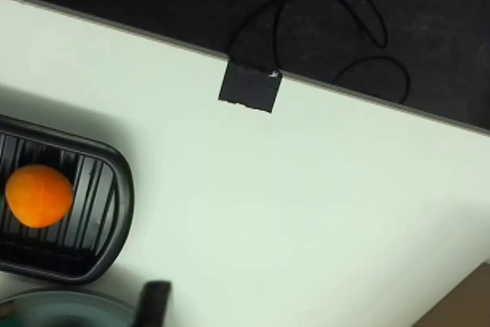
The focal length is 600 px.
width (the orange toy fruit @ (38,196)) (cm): 6
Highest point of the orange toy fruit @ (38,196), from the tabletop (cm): 4
